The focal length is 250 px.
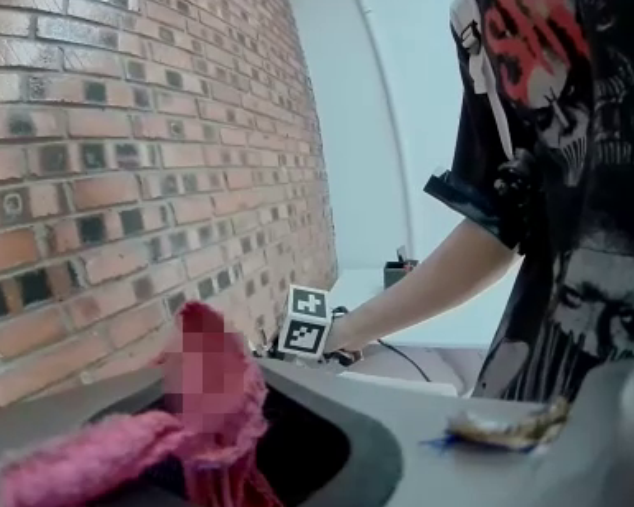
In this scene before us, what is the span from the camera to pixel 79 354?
0.843 feet

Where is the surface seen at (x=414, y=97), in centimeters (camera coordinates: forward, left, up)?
(101.4, -47.0, 68.0)

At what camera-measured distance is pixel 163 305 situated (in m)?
0.411

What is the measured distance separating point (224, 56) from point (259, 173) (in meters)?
0.369

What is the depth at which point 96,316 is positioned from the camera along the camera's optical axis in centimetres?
28.7

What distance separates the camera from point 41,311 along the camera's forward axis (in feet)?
0.678

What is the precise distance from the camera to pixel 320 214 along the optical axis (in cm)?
117.3

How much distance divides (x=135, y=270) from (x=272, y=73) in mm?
860

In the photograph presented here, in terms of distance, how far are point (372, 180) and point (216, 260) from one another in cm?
90.6

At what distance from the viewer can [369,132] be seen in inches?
44.69

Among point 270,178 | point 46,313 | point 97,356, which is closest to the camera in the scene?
point 46,313

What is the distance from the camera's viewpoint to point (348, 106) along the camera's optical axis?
1126 millimetres

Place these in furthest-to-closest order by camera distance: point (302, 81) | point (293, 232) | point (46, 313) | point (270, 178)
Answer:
point (302, 81)
point (293, 232)
point (270, 178)
point (46, 313)

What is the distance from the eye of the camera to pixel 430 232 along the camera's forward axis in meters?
1.164

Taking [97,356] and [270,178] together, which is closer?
[97,356]

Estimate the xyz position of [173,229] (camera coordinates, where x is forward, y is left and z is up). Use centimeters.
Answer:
(43.2, 28.1, 4.6)

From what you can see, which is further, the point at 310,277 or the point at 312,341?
the point at 310,277

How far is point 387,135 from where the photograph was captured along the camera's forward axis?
1.116 m

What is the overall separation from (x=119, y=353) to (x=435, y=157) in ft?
4.233

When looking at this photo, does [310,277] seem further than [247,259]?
Yes

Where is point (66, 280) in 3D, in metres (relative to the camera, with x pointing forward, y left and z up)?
(0.242, 0.356, -0.049)

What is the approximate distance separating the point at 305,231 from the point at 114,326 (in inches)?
31.04

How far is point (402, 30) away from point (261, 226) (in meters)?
1.130
